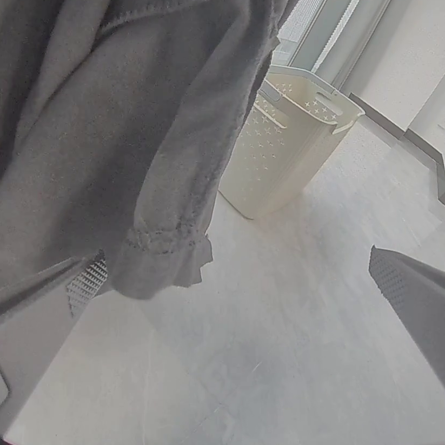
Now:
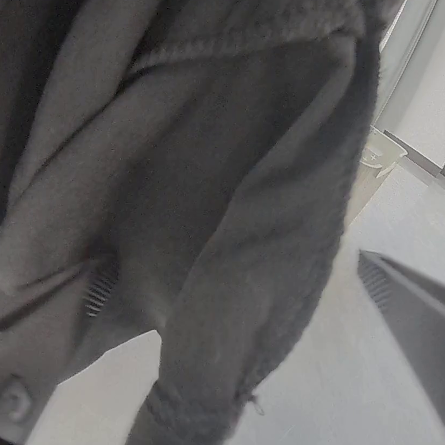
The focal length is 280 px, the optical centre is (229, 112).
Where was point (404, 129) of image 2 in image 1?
[370, 93]
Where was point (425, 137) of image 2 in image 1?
[390, 101]
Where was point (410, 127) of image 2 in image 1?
[376, 91]
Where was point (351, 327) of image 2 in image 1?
[312, 273]
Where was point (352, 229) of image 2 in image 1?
[316, 184]
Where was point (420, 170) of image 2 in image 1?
[383, 131]
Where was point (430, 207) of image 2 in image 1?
[392, 167]
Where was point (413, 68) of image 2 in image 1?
[380, 34]
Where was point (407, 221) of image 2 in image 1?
[369, 179]
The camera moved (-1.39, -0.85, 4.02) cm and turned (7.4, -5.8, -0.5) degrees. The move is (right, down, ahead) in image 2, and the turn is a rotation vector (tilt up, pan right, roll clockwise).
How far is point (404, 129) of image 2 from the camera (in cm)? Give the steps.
Same point in image 1: (370, 93)
Lens distortion: too large to triangulate
Estimated depth ~ 208.3 cm
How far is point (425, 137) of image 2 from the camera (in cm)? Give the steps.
Same point in image 1: (390, 101)
Lens distortion: too large to triangulate
Estimated depth ~ 197.9 cm
